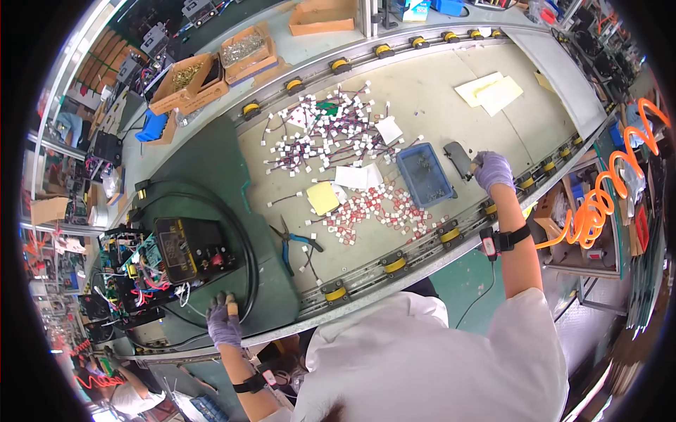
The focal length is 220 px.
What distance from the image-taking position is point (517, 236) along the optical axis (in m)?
0.309

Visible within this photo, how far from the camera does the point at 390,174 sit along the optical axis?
1.751 feet

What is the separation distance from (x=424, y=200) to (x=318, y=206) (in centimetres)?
26.5

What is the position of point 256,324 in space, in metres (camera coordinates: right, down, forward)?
(-0.229, 0.277, 0.437)

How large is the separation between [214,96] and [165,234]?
1.543ft

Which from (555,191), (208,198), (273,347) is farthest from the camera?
(555,191)

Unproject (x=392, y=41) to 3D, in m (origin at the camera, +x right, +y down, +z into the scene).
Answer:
(0.135, -0.548, 0.533)

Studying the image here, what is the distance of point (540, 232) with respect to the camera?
3.619 feet

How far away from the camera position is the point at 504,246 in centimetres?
33.0

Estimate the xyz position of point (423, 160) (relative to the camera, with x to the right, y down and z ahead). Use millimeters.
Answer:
(186, -129, 522)

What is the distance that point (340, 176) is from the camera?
539 mm

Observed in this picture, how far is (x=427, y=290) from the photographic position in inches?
20.31

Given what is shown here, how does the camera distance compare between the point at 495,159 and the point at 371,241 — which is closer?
the point at 495,159

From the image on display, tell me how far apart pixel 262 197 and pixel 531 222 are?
5.388ft

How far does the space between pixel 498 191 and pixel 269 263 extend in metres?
0.498

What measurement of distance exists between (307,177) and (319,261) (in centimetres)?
21.6

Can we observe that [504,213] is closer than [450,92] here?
Yes

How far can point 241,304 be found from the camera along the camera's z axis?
43.7cm

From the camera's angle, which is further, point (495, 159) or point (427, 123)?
point (427, 123)

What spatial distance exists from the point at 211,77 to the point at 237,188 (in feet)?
1.455

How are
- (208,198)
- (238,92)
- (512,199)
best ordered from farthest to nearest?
(238,92), (208,198), (512,199)

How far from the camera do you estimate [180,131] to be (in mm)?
535

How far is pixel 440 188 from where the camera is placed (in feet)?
1.686
